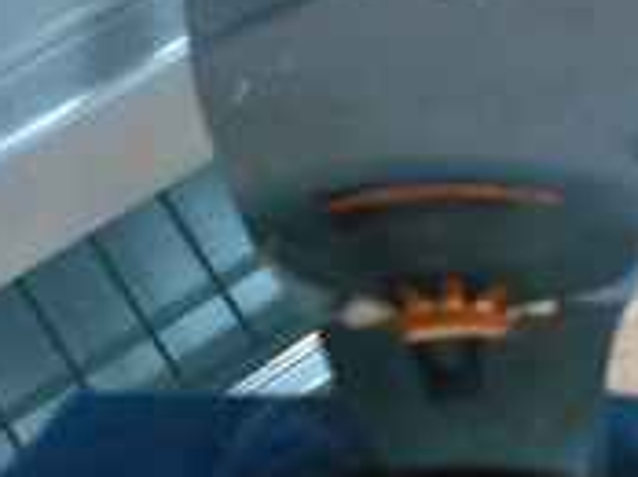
<question>Give me the depth of the spot at pixel (141, 357). Answer in millimeters. A rough figure will do.</question>
<answer>240</answer>
<question>Kindly provide the distance between the spot at pixel (192, 284) and the spot at pixel (141, 357). Answer in millimeters. A rough figure will do.</question>
<answer>19</answer>
<question>Depth comparison between the spot at pixel (31, 221) and the spot at pixel (82, 321): which is farther?</question>
<answer>spot at pixel (82, 321)</answer>
